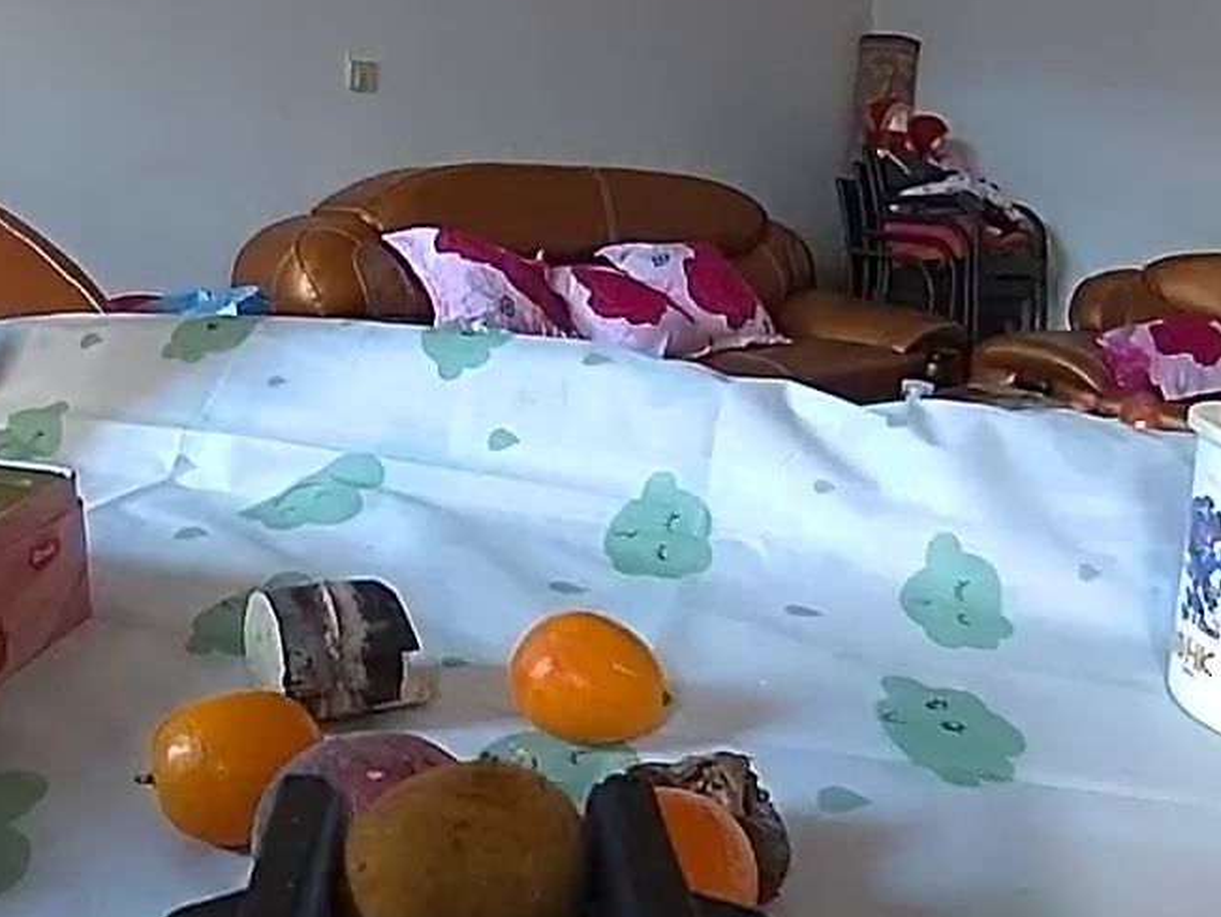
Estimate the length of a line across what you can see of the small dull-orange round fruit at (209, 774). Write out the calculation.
Real span ~ 3.7 cm
Edge pixels: (175, 826), (266, 690)
Span in pixels = sqrt((266 - 175)**2 + (826 - 690)**2) = 164 px
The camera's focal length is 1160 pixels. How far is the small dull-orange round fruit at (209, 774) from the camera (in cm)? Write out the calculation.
Depth = focal length * real span / span in pixels = 1160 * 3.7 / 164 = 26.2 cm
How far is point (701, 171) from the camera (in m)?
3.921
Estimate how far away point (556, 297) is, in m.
2.795
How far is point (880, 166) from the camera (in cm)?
402.4
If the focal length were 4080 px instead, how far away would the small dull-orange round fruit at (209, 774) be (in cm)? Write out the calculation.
Depth = focal length * real span / span in pixels = 4080 * 3.7 / 164 = 92.0 cm
